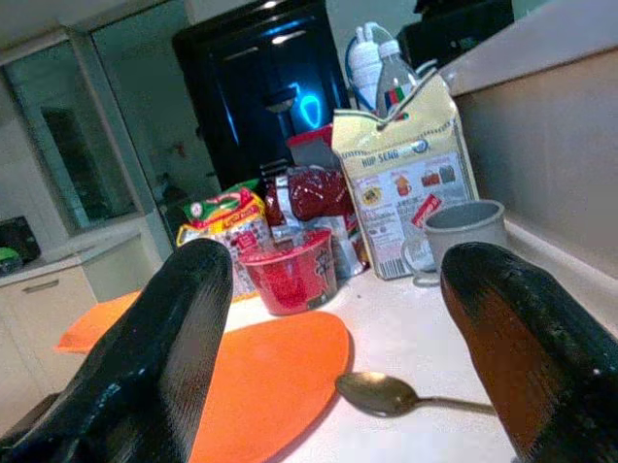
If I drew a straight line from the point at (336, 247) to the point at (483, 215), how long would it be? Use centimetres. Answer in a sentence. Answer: The point at (336, 247) and the point at (483, 215) are 20.2 centimetres apart.
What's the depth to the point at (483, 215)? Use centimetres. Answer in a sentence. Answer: The point at (483, 215) lies at roughly 43.6 centimetres from the camera.
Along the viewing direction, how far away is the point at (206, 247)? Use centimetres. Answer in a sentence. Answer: Along the camera's viewing axis, the point at (206, 247) is 9.6 centimetres out.
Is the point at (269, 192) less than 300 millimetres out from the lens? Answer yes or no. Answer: No.
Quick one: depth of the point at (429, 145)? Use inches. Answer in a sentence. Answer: The distance from the camera to the point at (429, 145) is 17.6 inches.
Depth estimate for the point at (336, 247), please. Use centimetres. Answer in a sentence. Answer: The z-distance from the camera to the point at (336, 247) is 56.0 centimetres.
